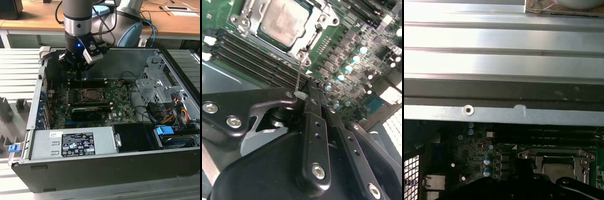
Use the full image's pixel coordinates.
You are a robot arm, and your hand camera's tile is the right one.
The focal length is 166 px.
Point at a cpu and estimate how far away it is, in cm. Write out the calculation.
Position in the image: (557, 168)
Edge pixels: (542, 173), (573, 173)
Size in the image = 573 - 542 = 31 px
Physical size ≈ 4.0 cm
Distance from the camera = focal length × physical size / size in the image = 166 × 4.0 / 31 = 21.4 cm
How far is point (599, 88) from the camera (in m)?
0.072
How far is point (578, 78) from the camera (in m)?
0.250
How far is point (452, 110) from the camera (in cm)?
7.4
